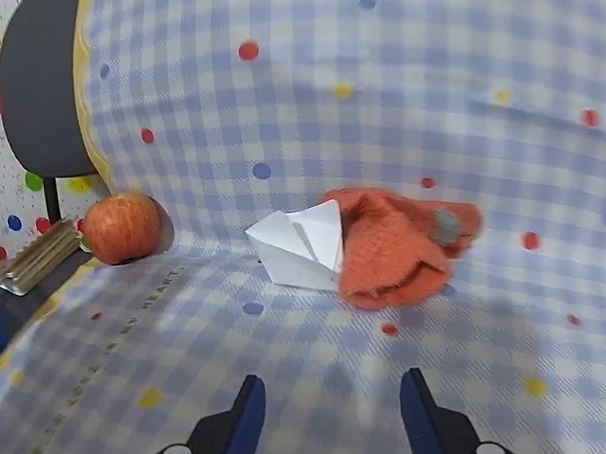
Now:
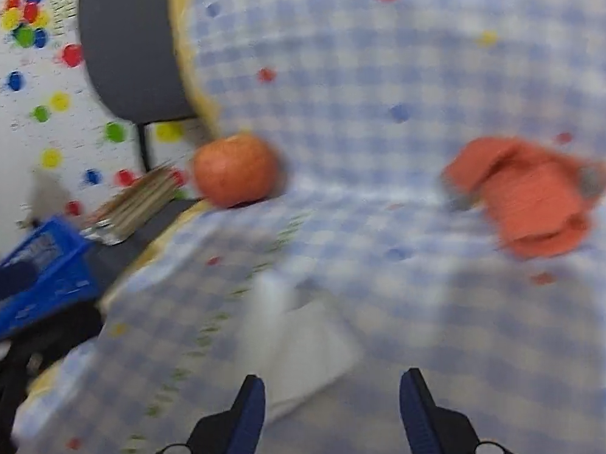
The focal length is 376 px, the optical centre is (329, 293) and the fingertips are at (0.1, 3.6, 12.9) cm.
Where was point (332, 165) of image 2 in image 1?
[206, 222]
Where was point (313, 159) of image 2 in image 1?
[189, 216]
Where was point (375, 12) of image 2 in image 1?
[237, 72]
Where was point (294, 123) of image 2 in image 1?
[172, 182]
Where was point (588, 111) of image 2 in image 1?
[452, 152]
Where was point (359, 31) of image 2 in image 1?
[223, 92]
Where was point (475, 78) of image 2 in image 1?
[332, 130]
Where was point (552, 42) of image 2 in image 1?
[410, 86]
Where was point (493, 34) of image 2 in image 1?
[347, 85]
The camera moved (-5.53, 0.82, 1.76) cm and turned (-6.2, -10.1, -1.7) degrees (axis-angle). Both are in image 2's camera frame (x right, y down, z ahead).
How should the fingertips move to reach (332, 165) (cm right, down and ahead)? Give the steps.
In image 1: (206, 222)
Lens distortion: too large to triangulate
Depth by eye ≈ 32.8 cm
Right of the camera ≈ 0.3 cm
Down from the camera ≈ -11.6 cm
From the fingertips = (right, down, depth) − fingertips = (0.3, -11.6, 32.8) − (0.1, 3.6, 12.9) = (0.2, -15.2, 19.9) cm
If I closed now, would that point be between the fingertips? no
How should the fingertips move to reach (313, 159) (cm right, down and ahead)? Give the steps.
In image 1: (189, 216)
Lens distortion: too large to triangulate
Depth by eye ≈ 33.3 cm
Right of the camera ≈ -1.5 cm
Down from the camera ≈ -12.4 cm
From the fingertips = (right, down, depth) − fingertips = (-1.5, -12.4, 33.3) − (0.1, 3.6, 12.9) = (-1.6, -16.0, 20.4) cm
If I closed now, would that point be between the fingertips? no
